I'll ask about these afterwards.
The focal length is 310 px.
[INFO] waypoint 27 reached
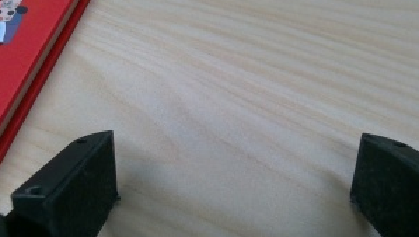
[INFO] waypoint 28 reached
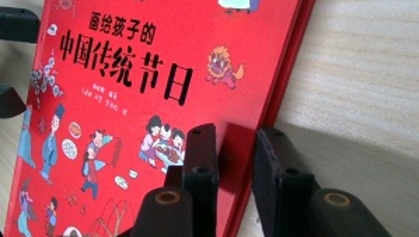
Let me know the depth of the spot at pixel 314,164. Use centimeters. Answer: 10.2 cm
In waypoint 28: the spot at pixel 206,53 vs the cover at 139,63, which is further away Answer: The cover at 139,63
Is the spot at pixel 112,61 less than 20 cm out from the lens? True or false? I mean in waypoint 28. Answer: True
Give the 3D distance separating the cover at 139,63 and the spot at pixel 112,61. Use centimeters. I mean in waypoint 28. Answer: 2.4 cm
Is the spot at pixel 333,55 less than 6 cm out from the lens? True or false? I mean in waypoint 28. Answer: False
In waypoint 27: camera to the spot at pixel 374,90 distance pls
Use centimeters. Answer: 12.4 cm
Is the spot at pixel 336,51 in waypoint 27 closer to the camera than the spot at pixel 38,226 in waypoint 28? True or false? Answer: True
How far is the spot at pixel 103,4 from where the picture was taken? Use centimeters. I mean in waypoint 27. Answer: 14.7 cm
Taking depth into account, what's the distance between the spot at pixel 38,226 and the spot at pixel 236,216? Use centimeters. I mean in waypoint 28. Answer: 15.7 cm
